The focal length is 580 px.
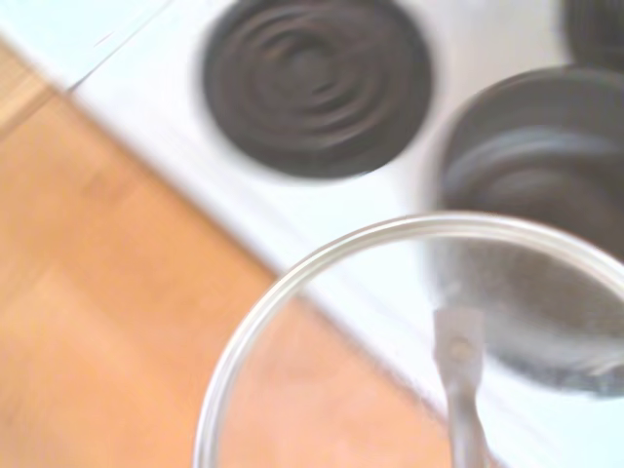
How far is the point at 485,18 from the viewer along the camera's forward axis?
1.460ft

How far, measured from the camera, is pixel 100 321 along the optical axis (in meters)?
0.380

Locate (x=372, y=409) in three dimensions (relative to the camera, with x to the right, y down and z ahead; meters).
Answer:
(0.032, 0.105, 0.358)

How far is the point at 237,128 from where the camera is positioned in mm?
423

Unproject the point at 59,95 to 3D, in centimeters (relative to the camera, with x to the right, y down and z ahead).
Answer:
(-19.3, -10.6, 43.7)

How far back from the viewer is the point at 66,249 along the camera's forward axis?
1.303 ft

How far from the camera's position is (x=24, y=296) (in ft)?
1.268

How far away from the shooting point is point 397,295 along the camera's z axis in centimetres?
37.9

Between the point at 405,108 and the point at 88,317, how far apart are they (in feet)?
0.853

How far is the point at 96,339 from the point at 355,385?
167mm

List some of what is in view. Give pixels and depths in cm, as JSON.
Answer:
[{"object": "blurred pot", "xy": [546, 194], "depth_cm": 39.6}]

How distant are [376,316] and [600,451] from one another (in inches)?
5.97

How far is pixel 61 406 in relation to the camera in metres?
0.362

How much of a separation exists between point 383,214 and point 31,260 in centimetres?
23.9

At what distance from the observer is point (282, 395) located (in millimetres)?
361
